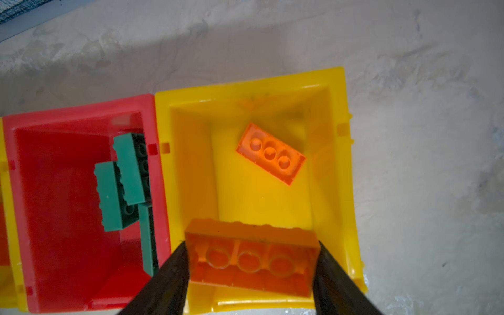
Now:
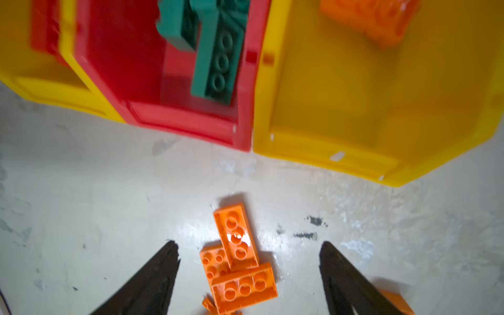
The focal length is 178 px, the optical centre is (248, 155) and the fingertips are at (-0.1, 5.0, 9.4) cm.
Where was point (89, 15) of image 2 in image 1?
[35, 277]
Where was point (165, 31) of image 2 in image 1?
[109, 227]
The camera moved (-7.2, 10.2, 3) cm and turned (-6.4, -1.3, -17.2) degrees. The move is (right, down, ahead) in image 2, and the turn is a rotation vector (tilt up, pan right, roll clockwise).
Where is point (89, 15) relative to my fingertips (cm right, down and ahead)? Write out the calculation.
In image 1: (35, 277)
Lens distortion: small, but non-square pixels can throw off triangulation
Depth by eye: about 11.2 cm
Right of the camera: about -10.1 cm
Down from the camera: about -8.3 cm
From the fingertips = (right, down, depth) - fingertips = (-10.1, -8.3, 11.2) - (-0.1, 5.0, 9.4) = (-10.0, -13.3, 1.8) cm
Between the fingers? no
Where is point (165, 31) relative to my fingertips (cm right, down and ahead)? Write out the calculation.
In image 1: (109, 227)
Lens distortion: small, but non-square pixels can throw off triangulation
Depth by eye: about 14.8 cm
Right of the camera: about -6.9 cm
Down from the camera: about -9.7 cm
From the fingertips = (right, down, depth) - fingertips = (-6.9, -9.7, 14.8) - (-0.1, 5.0, 9.4) = (-6.8, -14.7, 5.4) cm
Between the fingers? no
